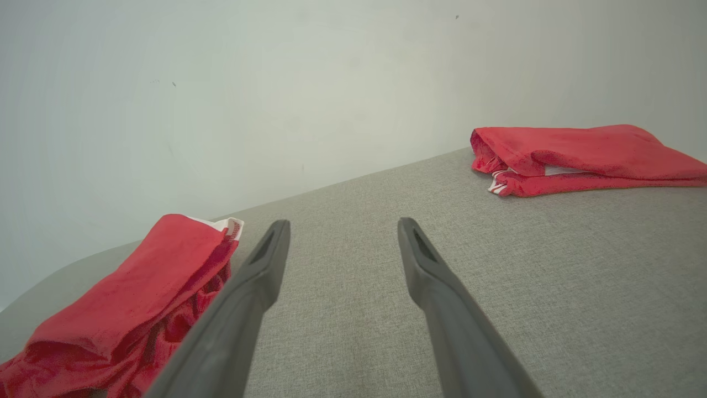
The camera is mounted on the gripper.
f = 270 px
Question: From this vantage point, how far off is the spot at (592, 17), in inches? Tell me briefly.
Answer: The spot at (592, 17) sits 19.1 inches from the camera.

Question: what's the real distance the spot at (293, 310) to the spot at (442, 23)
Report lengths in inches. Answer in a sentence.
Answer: The distance of the spot at (293, 310) from the spot at (442, 23) is about 22.1 inches.

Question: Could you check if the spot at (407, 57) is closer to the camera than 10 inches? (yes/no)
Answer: no

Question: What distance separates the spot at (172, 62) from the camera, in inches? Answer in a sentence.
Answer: The distance from the camera to the spot at (172, 62) comes out to 20.3 inches.

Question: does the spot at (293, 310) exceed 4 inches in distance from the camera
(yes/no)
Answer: yes

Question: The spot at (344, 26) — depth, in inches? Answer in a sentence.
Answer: The spot at (344, 26) lies at roughly 19.5 inches from the camera.

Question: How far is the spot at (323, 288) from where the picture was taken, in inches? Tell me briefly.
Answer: The depth of the spot at (323, 288) is 9.7 inches.

